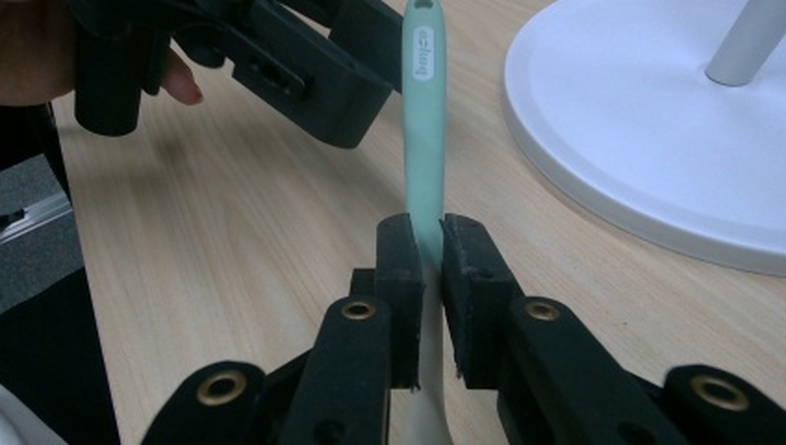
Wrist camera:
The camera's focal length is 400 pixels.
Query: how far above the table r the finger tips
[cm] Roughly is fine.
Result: The tips are 5 centimeters up.
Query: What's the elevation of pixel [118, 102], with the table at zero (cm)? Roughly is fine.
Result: Its height is 5 centimeters.
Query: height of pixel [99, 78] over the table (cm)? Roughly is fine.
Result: Its height is 6 centimeters.
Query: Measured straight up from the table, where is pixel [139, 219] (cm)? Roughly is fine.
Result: It's 0 centimeters up.
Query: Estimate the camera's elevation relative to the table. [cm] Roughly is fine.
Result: The camera is at 14 centimeters.
